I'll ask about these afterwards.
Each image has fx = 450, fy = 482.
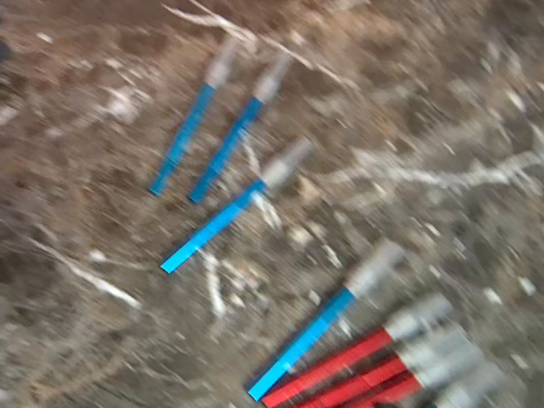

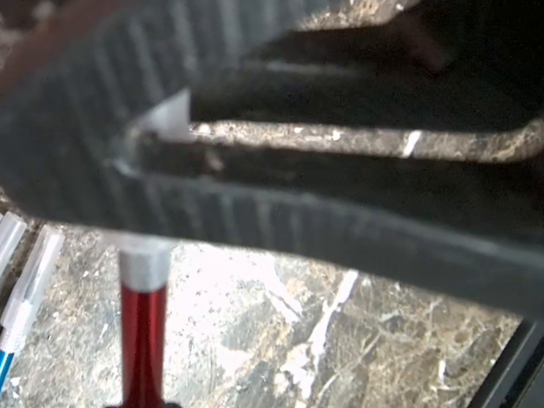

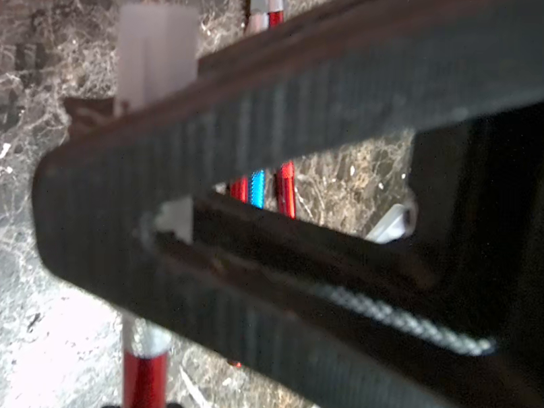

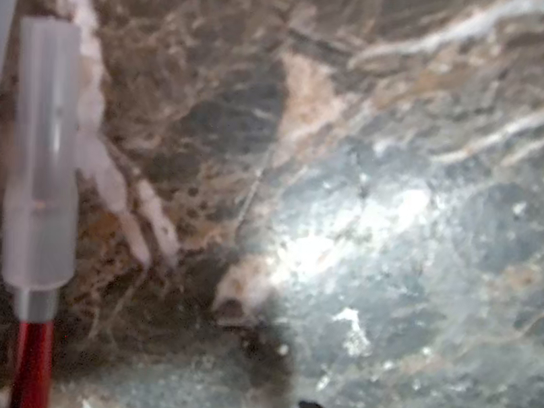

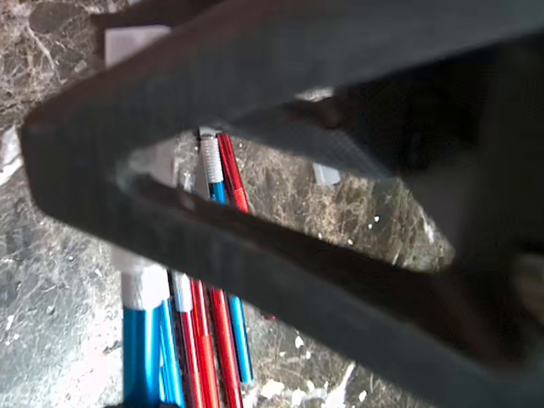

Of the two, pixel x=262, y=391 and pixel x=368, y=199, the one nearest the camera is pixel x=262, y=391.
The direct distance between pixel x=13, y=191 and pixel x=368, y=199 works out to 22.2 cm.
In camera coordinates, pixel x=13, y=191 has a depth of 15.7 cm.
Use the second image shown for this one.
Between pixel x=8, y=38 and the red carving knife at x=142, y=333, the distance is 14.1 cm.
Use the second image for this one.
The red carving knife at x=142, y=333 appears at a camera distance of 7.6 cm.
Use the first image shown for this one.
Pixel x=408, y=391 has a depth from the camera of 33.8 cm.
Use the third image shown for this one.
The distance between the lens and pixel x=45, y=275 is 14.3 cm.
